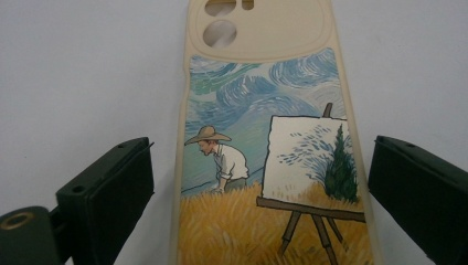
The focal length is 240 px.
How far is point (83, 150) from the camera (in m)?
0.122
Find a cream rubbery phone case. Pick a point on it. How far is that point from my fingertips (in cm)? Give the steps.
Where the fingertips would meet: at (254, 148), depth ≈ 11.4 cm
Cream rubbery phone case: at (272, 208), depth ≈ 9.4 cm
Ahead = object depth - fingertip depth = 9.4 - 11.4 = -2.0 cm
Right of the fingertips ≈ 0.5 cm
Down from the fingertips ≈ 2.2 cm
Distance = √(ahead² + right² + down²) = √((-2.0)² + 0.5² + 2.2²) = 3.0 cm
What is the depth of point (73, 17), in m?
0.156
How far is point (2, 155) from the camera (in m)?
0.124
